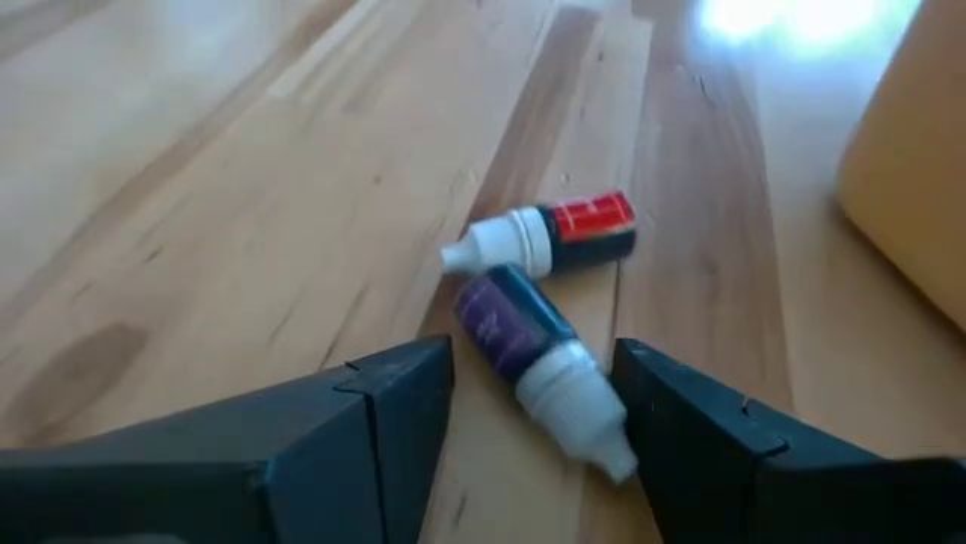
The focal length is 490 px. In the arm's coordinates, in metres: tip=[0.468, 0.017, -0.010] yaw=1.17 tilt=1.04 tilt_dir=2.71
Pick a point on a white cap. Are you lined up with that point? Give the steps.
White cap: pixel (565, 392)
Spot straight below the gripper: (539, 356)
Offset right in the image ≈ 0.003 m
Offset up in the image ≈ -0.013 m
Image right, in the arm's axes = (cos(yaw), sin(yaw)) = (cos(1.17), sin(1.17)) = (0.390, 0.921)
Image up, in the arm's axes = (-sin(yaw), cos(yaw)) = (-0.921, 0.390)
Move = offset right × image right + offset up × image up = 0.003 × (0.390, 0.921) + (-0.013) × (-0.921, 0.390) = (0.013, -0.002) m
New position = tip + move = (0.468, 0.017) + (0.013, -0.002) = (0.481, 0.015) m
Length of the move = √(0.013² + (-0.002)²) = 0.013 m
Lined up (within 0.02 m)? 0.013 < 0.02, so yes
